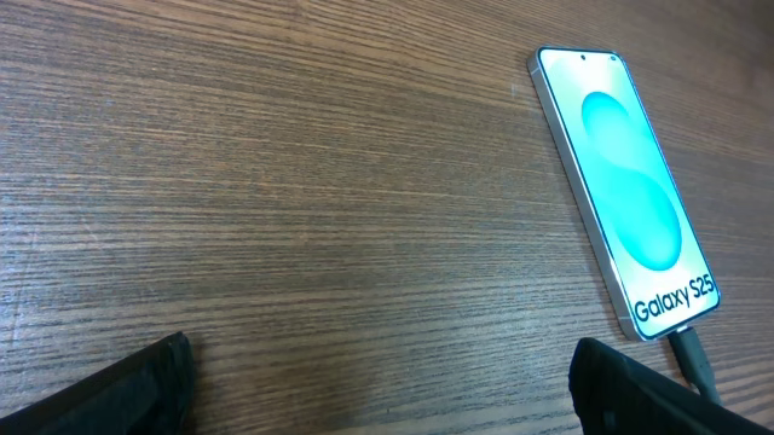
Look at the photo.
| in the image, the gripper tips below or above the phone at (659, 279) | below |
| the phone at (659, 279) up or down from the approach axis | down |
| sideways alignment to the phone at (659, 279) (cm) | 12.7 to the right |
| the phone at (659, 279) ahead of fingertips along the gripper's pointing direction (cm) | 7.8 |
